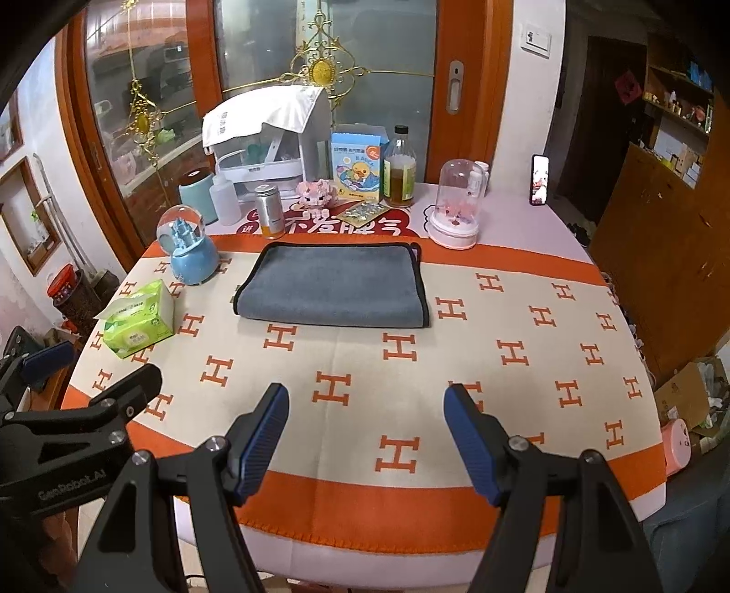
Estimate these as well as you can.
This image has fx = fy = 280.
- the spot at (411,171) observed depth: 57.0 cm
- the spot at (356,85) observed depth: 58.2 cm
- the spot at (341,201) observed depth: 66.4 cm
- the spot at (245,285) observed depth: 44.1 cm
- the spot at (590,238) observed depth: 190.3 cm
